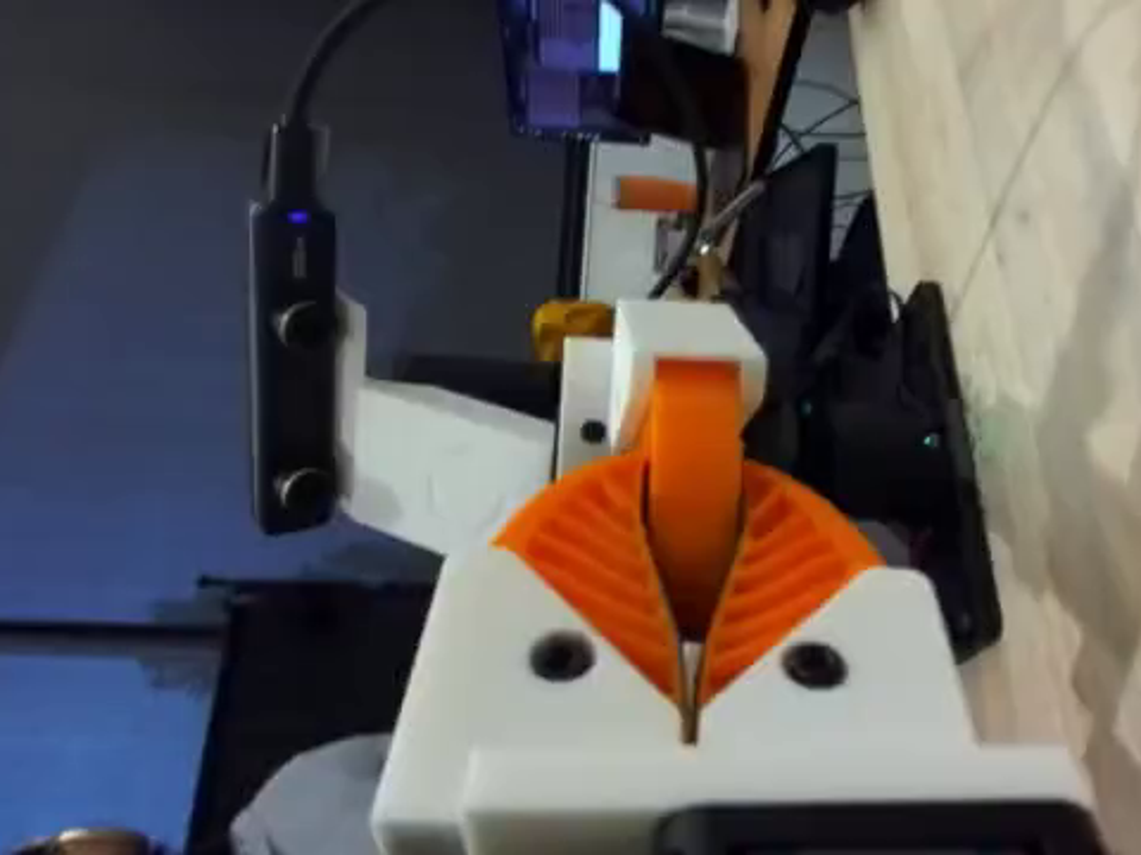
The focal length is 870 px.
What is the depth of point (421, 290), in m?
1.668
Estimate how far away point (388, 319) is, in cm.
164.4
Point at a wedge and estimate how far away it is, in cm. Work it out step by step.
Pixel: (695, 485)
Endpoints: (644, 501), (742, 498)
Size in pixels = √((742 − 644)² + (501 − 498)²) = 98 px
Real size ≈ 1.7 cm
Depth = focal length × real size / size in pixels = 870 × 1.7 / 98 = 15.1 cm
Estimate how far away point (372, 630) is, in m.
1.328
